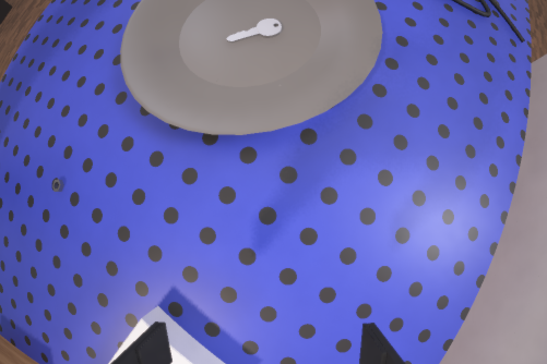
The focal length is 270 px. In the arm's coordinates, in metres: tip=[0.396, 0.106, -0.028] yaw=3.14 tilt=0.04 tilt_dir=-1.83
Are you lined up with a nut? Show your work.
Nut: pixel (58, 183)
Where the gripper would land: (268, 299)
Offset right in the image ≈ -0.178 m
Offset up in the image ≈ 0.085 m
Image right, in the arm's axes = (cos(yaw), sin(yaw)) = (cos(3.14), sin(3.14)) = (-1.000, 0.002)
Image up, in the arm's axes = (-sin(yaw), cos(yaw)) = (-0.002, -1.000)
Move = offset right × image right + offset up × image up = -0.178 × (-1.000, 0.002) + 0.085 × (-0.002, -1.000) = (0.178, -0.085) m
Target = tip + move = (0.396, 0.106) + (0.178, -0.085) = (0.574, 0.021) m
Distance to move = √(0.178² + (-0.085)²) = 0.197 m
Lined up (within 0.02 m)? 0.197 ≥ 0.02, so no
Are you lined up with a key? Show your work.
Key: pixel (260, 29)
Where the gripper would land: (268, 299)
Offset right in the image ≈ -0.005 m
Offset up in the image ≈ 0.191 m
Image right, in the arm's axes = (cos(yaw), sin(yaw)) = (cos(3.14), sin(3.14)) = (-1.000, 0.002)
Image up, in the arm's axes = (-sin(yaw), cos(yaw)) = (-0.002, -1.000)
Move = offset right × image right + offset up × image up = -0.005 × (-1.000, 0.002) + 0.191 × (-0.002, -1.000) = (0.005, -0.191) m
Target = tip + move = (0.396, 0.106) + (0.005, -0.191) = (0.401, -0.085) m
Distance to move = √(0.005² + (-0.191)²) = 0.191 m
Lined up (within 0.02 m)? 0.191 ≥ 0.02, so no
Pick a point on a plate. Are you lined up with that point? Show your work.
Plate: pixel (254, 70)
Where the gripper would land: (268, 299)
Offset right in the image ≈ -0.008 m
Offset up in the image ≈ 0.156 m
Image right, in the arm's axes = (cos(yaw), sin(yaw)) = (cos(3.14), sin(3.14)) = (-1.000, 0.002)
Image up, in the arm's axes = (-sin(yaw), cos(yaw)) = (-0.002, -1.000)
Move = offset right × image right + offset up × image up = -0.008 × (-1.000, 0.002) + 0.156 × (-0.002, -1.000) = (0.008, -0.156) m
Target = tip + move = (0.396, 0.106) + (0.008, -0.156) = (0.404, -0.050) m
Distance to move = √(0.008² + (-0.156)²) = 0.156 m
Lined up (within 0.02 m)? 0.156 ≥ 0.02, so no
